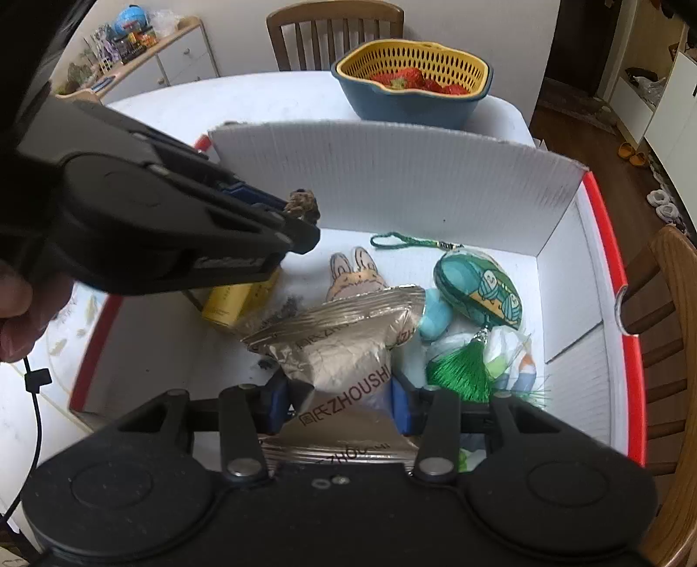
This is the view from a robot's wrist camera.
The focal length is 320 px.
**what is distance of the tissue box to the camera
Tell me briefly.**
This image doesn't seem to have a tissue box in it.

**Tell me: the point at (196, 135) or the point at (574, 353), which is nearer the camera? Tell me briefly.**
The point at (574, 353), it seems.

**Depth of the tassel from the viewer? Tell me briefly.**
The camera is 17.2 centimetres from the tassel.

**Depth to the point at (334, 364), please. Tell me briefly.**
Depth: 12.1 centimetres.

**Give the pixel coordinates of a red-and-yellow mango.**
This image doesn't seem to have a red-and-yellow mango in it.

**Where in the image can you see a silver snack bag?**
(343, 344)

